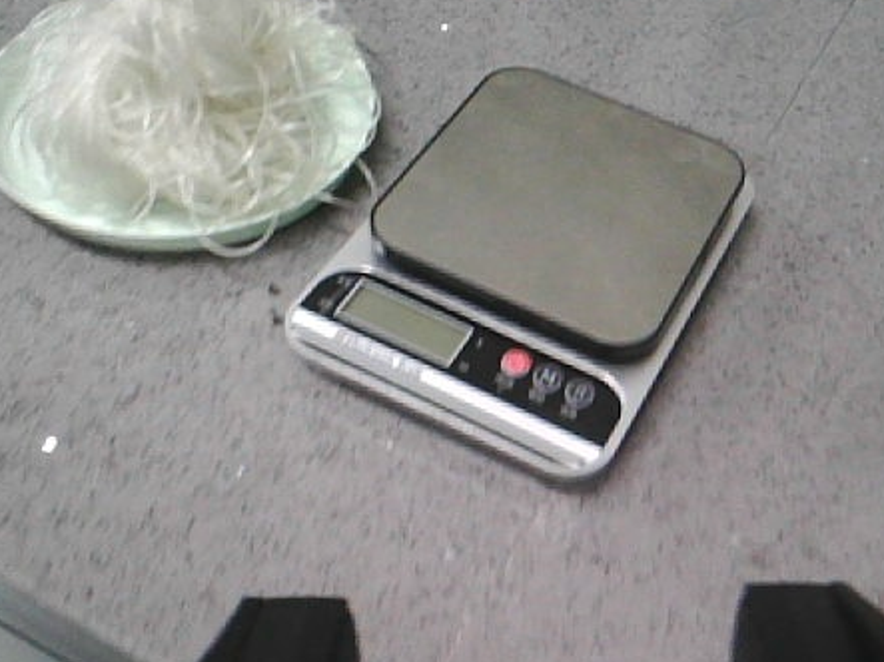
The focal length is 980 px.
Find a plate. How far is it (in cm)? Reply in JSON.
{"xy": [6, 158], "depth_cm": 45.0}
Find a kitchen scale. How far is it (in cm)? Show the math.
Pixel: (513, 296)
Edges: (391, 186), (676, 340)
Size in pixels = sqrt((676 - 391)**2 + (340 - 186)**2) = 324 px
Real size ~ 14.2 cm
Depth = focal length * real size / size in pixels = 980 * 14.2 / 324 = 43.0 cm
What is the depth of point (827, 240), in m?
0.499
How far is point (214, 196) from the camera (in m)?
0.433
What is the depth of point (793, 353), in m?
0.453
